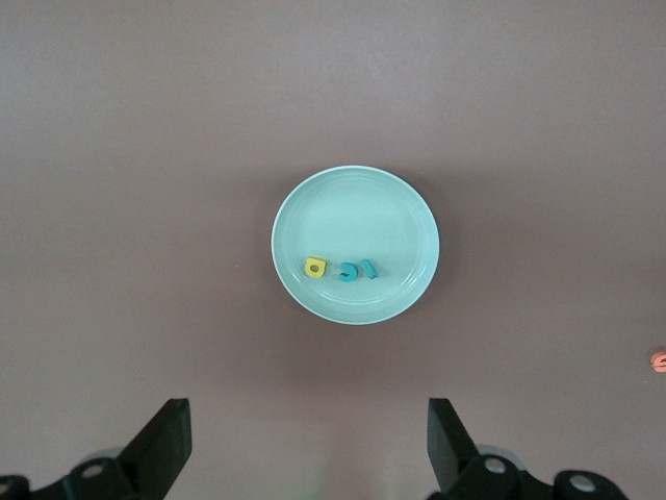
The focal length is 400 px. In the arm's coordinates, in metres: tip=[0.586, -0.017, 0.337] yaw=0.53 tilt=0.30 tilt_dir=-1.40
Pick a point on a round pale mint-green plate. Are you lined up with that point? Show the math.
Round pale mint-green plate: pixel (352, 214)
Spot straight below the gripper: (357, 203)
Gap right in the picture ~ -0.006 m
Gap up in the picture ~ -0.013 m
Picture right, in the arm's axes = (cos(yaw), sin(yaw)) = (cos(0.53), sin(0.53)) = (0.863, 0.506)
Picture up, in the arm's axes = (-sin(yaw), cos(yaw)) = (-0.506, 0.863)
Move = gap right * picture right + gap up * picture up = -0.006 * (0.863, 0.506) + (-0.013) * (-0.506, 0.863) = (0.001, -0.014) m
New position = tip + move = (0.586, -0.017) + (0.001, -0.014) = (0.587, -0.031) m
Length of the move = sqrt(0.001**2 + (-0.014)**2) = 0.014 m
Lined up (within 0.02 m)? 0.014 < 0.02, so yes
